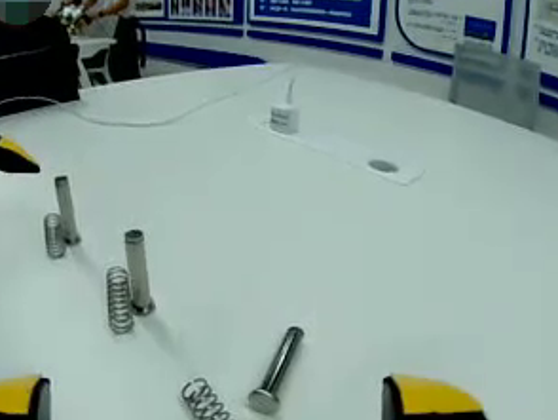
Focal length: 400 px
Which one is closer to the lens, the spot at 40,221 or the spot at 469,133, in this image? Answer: Pretty sure it's the spot at 40,221.
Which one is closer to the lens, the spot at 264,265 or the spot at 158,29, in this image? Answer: Pretty sure it's the spot at 264,265.
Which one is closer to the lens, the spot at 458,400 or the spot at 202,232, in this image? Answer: Pretty sure it's the spot at 458,400.
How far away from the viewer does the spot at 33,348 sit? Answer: The spot at 33,348 sits about 197 mm away.
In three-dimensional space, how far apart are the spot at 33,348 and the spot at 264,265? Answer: I'd say 175 mm.
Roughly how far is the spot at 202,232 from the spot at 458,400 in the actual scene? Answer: Around 271 mm.
